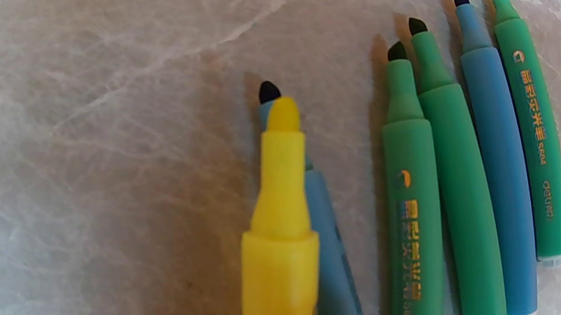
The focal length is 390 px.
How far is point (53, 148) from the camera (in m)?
0.092
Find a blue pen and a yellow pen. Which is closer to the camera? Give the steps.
Blue pen: at (497, 129), depth ≈ 10.8 cm
Yellow pen: at (279, 243), depth ≈ 6.9 cm
Compare the depths: 6.9 < 10.8
Closer to the camera: yellow pen
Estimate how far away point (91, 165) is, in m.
0.094
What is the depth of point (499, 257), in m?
0.100
